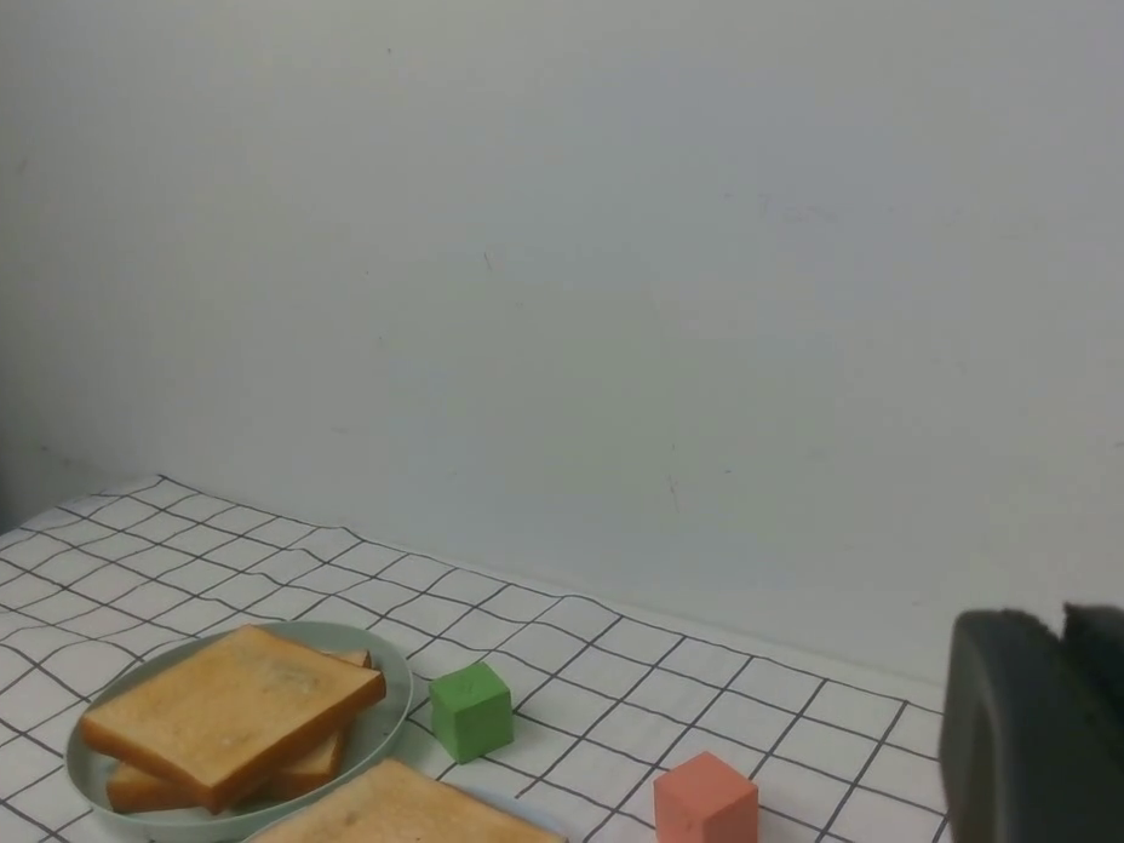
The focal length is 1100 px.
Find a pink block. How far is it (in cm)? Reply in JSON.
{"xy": [704, 792], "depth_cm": 52.2}
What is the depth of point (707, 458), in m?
0.676
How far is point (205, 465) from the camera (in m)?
0.948
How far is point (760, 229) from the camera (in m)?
0.605
